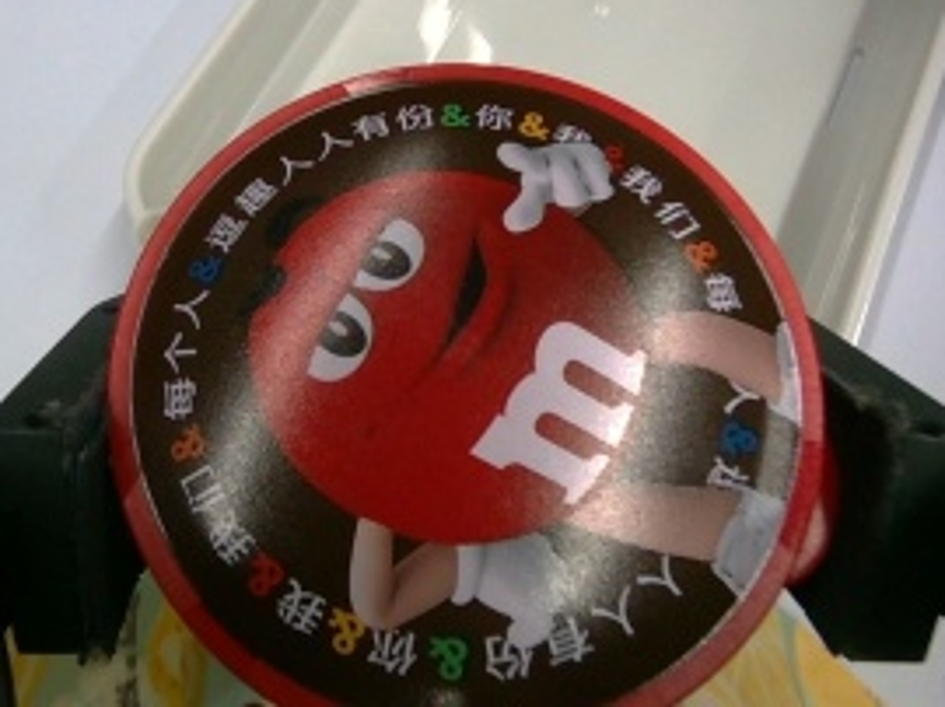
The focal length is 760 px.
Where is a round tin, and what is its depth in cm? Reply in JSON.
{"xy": [467, 407], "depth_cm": 7.0}
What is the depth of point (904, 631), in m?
0.07
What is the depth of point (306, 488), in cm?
6.9
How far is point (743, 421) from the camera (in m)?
0.07
